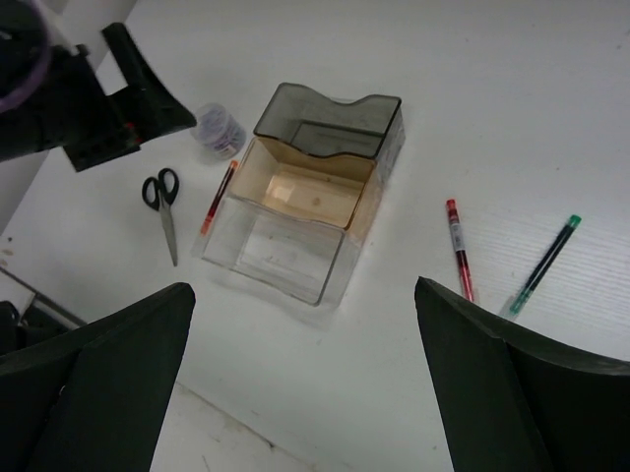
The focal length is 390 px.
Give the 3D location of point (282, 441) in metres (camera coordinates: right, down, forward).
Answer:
(-0.036, 0.211, 0.403)

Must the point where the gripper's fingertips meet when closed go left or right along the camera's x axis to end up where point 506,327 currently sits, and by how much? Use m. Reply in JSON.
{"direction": "right", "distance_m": 0.051}

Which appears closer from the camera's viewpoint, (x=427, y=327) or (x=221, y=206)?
(x=427, y=327)

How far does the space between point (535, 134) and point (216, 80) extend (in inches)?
18.36

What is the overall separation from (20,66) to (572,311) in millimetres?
470

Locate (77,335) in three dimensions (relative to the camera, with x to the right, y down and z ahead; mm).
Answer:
(-57, 23, 92)

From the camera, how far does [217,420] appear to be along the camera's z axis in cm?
43.4

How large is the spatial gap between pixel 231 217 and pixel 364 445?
1.031 feet

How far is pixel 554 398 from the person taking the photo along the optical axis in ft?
0.204

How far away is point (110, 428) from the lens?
0.297ft

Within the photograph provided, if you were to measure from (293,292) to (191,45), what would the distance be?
49.0cm

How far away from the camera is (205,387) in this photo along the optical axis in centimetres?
45.3

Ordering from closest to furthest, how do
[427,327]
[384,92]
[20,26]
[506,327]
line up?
[506,327]
[427,327]
[20,26]
[384,92]

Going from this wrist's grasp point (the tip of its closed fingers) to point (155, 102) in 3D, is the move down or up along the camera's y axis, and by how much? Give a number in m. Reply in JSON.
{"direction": "up", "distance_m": 0.145}

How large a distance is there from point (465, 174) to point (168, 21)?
0.623 m

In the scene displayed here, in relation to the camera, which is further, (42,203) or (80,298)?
(42,203)

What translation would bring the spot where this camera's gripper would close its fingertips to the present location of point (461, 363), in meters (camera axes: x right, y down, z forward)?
(0.044, 0.014, -0.046)

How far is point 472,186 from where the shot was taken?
0.417 m

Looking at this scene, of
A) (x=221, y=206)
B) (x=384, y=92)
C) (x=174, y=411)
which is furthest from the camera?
(x=221, y=206)

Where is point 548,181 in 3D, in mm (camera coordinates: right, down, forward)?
(235, -58, 391)

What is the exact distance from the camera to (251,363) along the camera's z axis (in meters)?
0.443

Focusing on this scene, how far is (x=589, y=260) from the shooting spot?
0.357m

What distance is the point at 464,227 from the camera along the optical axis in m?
0.406

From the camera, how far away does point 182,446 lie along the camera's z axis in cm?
43.8

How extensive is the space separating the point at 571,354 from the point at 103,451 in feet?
0.338

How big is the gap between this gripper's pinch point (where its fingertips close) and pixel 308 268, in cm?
30.6

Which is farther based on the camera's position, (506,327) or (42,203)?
(42,203)
